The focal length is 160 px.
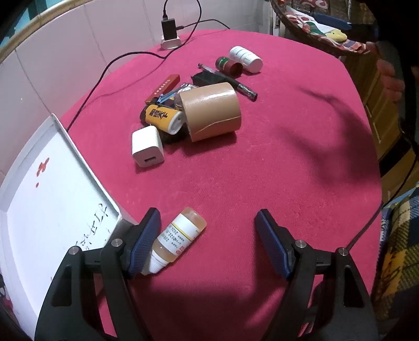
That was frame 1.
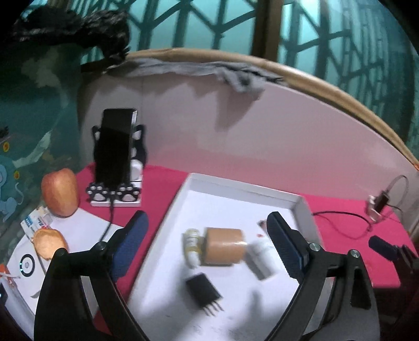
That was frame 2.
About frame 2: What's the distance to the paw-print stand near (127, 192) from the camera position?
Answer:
It's roughly 25.4 cm from the lens.
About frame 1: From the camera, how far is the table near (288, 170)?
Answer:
Maybe 13.7 cm.
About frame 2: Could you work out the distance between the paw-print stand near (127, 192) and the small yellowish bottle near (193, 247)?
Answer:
The distance is about 14.5 cm.
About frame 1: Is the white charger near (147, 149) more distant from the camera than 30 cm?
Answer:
No
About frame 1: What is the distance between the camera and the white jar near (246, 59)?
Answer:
Close to 21.5 cm.
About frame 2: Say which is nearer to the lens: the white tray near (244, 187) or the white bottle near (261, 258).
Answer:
the white bottle
